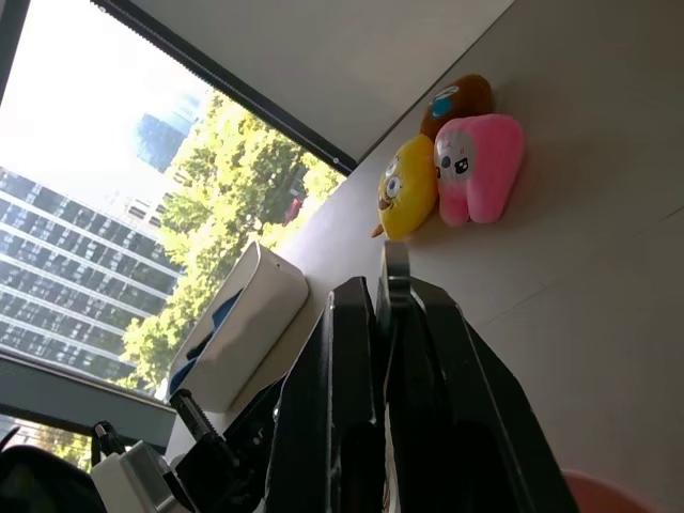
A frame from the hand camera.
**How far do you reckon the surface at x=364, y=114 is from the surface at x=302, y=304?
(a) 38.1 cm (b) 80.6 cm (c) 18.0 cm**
a

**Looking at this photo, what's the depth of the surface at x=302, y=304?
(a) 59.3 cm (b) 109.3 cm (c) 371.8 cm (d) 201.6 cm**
a

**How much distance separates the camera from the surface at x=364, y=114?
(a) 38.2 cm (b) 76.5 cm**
b

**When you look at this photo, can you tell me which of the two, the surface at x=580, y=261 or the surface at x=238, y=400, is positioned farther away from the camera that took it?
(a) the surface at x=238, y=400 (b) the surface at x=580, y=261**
a

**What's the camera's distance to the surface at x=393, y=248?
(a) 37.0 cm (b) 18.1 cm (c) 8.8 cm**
c

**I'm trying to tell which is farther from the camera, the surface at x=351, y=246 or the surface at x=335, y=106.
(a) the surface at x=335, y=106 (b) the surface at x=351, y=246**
a

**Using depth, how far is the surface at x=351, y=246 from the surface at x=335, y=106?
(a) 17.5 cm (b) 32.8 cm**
b

